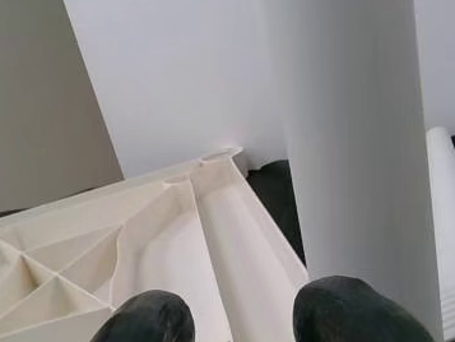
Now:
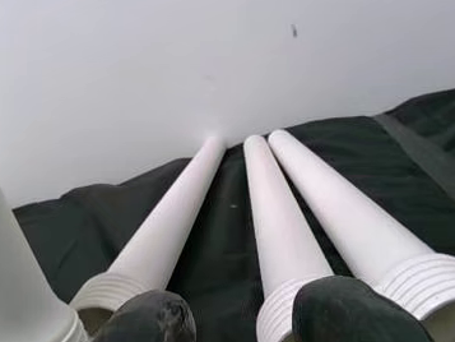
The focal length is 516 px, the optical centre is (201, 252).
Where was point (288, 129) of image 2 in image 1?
out of view
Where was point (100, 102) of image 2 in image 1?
hidden
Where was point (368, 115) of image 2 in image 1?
out of view
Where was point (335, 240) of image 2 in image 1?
out of view
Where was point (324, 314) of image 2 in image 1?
on the gripper
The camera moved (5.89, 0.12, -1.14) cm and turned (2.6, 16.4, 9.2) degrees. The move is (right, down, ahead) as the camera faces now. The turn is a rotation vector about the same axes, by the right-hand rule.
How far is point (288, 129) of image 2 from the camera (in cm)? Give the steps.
Same point in image 1: out of view, so can't triangulate
Depth by eye ≈ 58.7 cm
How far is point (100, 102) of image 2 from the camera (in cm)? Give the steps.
Same point in image 1: hidden, so can't triangulate
Depth by eye ≈ 60.5 cm
